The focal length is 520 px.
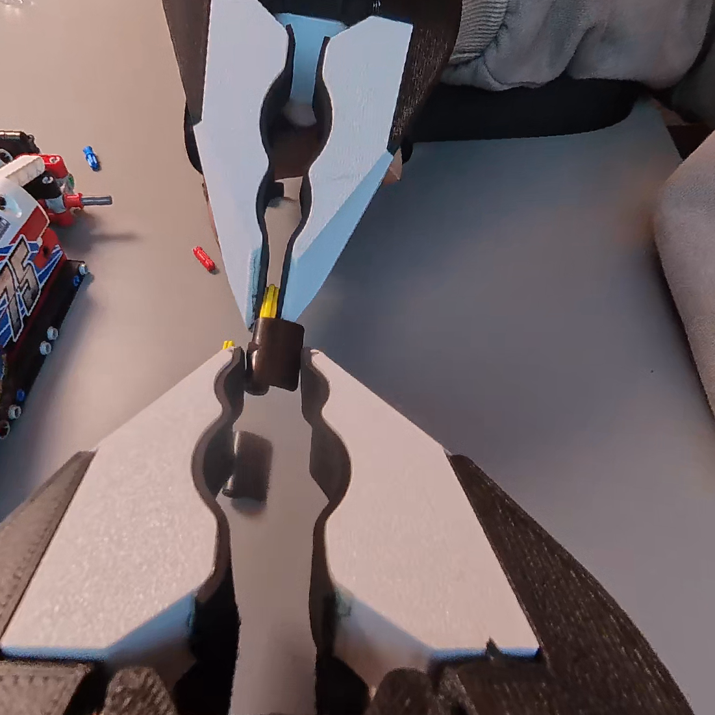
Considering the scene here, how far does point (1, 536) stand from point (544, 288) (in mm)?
234

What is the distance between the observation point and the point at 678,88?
0.349 m

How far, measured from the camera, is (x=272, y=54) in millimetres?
167

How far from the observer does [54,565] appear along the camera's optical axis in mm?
65

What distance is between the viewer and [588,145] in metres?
0.324

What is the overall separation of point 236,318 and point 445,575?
0.174 meters

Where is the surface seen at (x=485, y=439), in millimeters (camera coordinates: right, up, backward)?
(45, -32, -202)

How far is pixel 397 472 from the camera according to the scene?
3.64 inches

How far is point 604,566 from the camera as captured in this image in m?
0.177

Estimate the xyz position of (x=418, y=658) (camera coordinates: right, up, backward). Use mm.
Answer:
(7, -37, -63)

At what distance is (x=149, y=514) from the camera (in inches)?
2.99

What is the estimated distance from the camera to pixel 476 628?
0.219 ft

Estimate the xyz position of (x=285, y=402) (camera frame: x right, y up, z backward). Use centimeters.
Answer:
(-3.0, -1.9, -20.4)

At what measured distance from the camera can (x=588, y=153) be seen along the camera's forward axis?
12.56 inches
